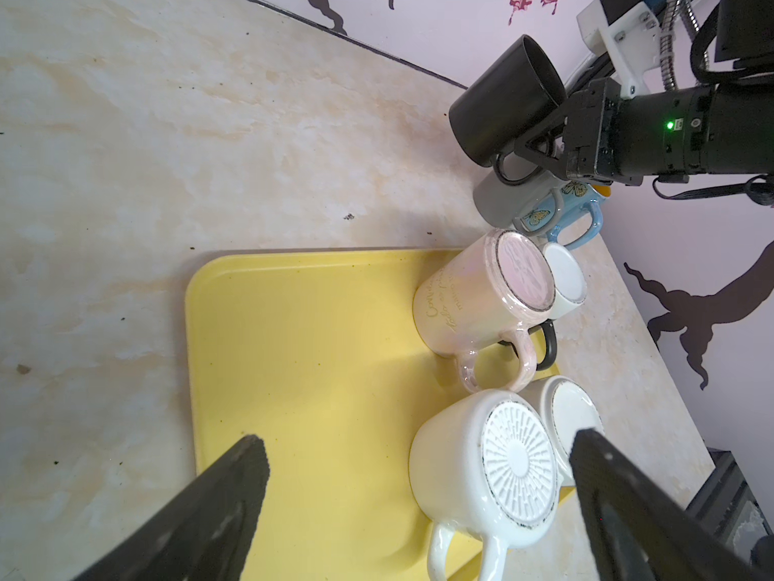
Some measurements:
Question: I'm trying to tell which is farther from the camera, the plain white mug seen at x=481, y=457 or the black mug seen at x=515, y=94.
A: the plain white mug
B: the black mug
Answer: B

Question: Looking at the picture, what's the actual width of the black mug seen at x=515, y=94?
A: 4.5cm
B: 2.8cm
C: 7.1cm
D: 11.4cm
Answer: C

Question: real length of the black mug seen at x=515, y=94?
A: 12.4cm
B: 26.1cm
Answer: A

